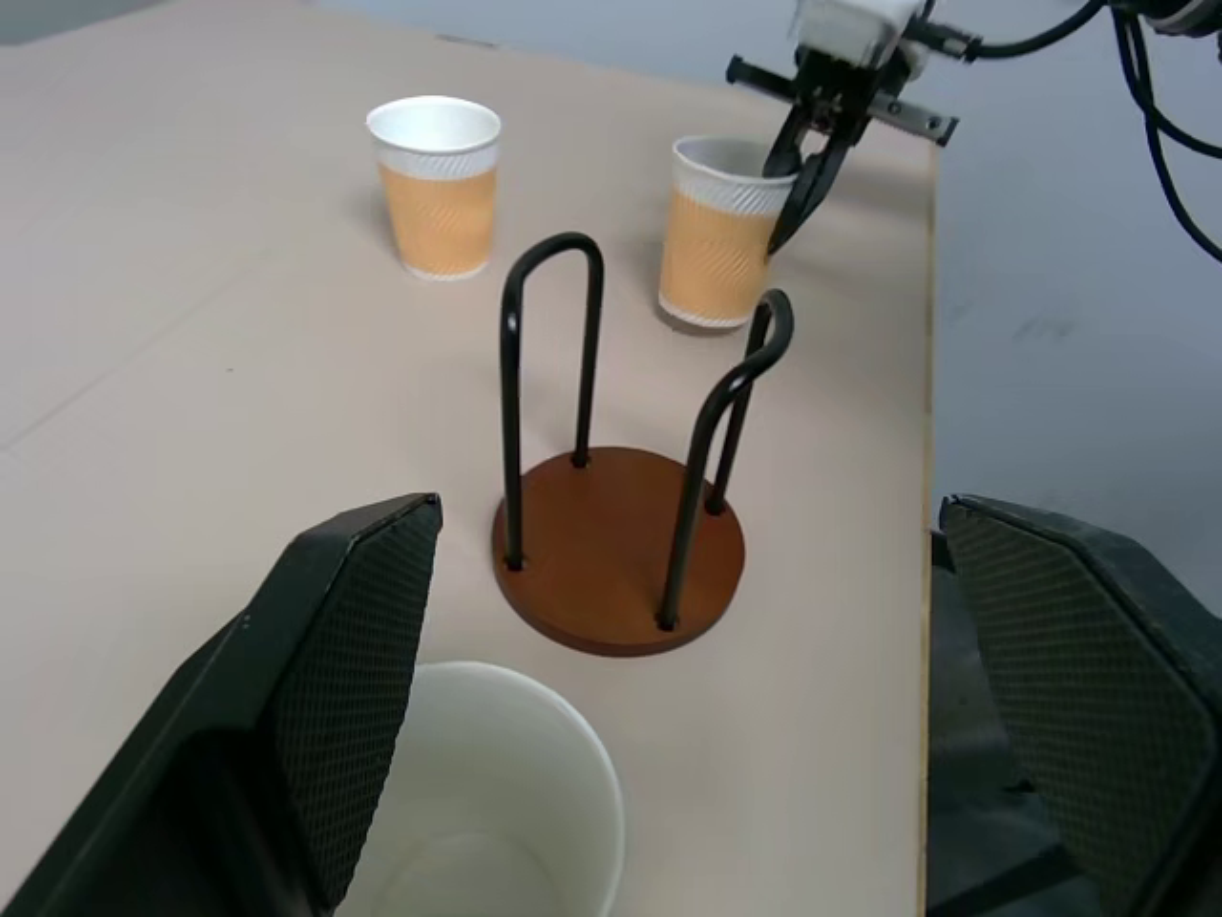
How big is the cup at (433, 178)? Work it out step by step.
Real span ≈ 10.2 cm
Endpoints: (433, 96), (433, 277)
Span in the image = 277 − 96 = 181 px
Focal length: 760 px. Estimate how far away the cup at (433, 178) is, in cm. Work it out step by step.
Depth = focal length × real span ÷ span in the image = 760 × 10.2 ÷ 181 = 42.8 cm
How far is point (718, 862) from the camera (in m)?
0.233
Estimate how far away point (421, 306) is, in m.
0.427
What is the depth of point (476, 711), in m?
0.188
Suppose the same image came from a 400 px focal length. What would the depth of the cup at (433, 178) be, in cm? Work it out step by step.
Depth = focal length × real span ÷ span in the image = 400 × 10.2 ÷ 181 = 22.5 cm
